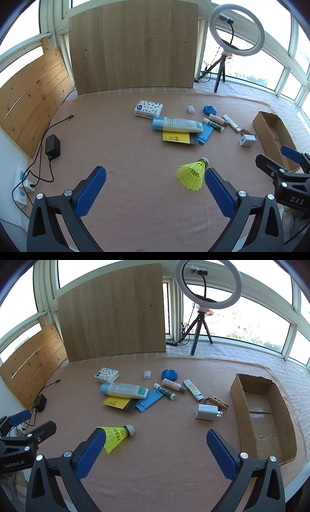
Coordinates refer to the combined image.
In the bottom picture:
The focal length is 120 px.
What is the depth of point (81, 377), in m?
0.431
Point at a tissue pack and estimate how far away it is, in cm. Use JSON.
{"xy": [106, 375], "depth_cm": 37.0}
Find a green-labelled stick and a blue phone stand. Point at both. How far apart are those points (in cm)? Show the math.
Green-labelled stick: at (164, 391), depth: about 32.1 cm
Blue phone stand: at (149, 400), depth: about 31.7 cm
Offset across the image: about 4.8 cm
Depth offset = 32.1 - 31.7 = 0.4 cm
Total distance = sqrt(offset across the image^2 + depth offset^2) = sqrt(4.8^2 + 0.4^2) = 4.8 cm
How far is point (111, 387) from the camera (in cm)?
32.9
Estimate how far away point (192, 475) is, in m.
0.188
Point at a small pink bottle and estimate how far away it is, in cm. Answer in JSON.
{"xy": [173, 385], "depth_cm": 33.1}
